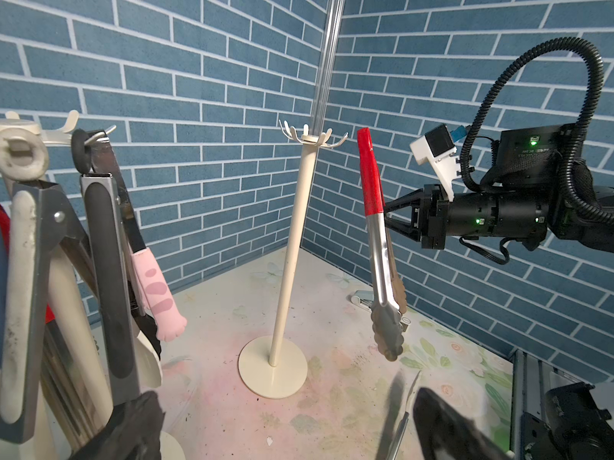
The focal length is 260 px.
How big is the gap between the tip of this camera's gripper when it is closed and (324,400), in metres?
0.443

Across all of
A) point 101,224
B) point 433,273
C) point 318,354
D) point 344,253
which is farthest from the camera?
point 344,253

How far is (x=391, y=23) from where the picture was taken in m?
0.722

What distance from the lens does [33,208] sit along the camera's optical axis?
0.383ft

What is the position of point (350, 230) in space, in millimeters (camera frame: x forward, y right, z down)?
(919, 148, 6)

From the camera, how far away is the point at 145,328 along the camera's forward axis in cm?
21.0

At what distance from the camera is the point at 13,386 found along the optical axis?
0.121 m

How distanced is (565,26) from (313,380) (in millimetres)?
795

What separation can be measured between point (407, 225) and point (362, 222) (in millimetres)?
493

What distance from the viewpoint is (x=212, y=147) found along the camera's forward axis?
0.615 metres

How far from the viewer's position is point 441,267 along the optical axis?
2.535 feet

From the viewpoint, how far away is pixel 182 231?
62.5 centimetres

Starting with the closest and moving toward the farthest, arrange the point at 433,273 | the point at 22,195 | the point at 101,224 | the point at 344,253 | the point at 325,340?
1. the point at 22,195
2. the point at 101,224
3. the point at 325,340
4. the point at 433,273
5. the point at 344,253

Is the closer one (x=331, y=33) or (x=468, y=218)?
(x=468, y=218)

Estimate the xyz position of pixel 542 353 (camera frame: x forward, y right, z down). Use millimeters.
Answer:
(678, 586, 291)

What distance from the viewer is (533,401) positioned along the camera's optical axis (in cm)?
55.3

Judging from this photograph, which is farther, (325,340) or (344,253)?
(344,253)

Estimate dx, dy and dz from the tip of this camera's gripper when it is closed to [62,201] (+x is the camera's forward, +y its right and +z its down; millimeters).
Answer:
(36, -122, -71)

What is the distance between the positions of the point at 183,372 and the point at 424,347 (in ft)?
1.795

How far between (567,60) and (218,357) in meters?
0.870

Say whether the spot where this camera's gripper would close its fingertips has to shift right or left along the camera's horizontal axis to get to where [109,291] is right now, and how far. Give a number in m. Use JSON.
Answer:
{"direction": "left", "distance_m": 0.115}

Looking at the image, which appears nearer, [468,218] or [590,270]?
[468,218]

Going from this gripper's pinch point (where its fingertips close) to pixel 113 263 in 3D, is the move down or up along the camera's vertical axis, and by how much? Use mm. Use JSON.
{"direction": "up", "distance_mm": 37}

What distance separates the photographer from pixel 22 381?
122 millimetres

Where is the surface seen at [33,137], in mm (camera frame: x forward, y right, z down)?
(119, -135, -43)

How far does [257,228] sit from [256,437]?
1.869 feet

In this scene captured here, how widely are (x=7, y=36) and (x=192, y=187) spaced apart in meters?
0.340
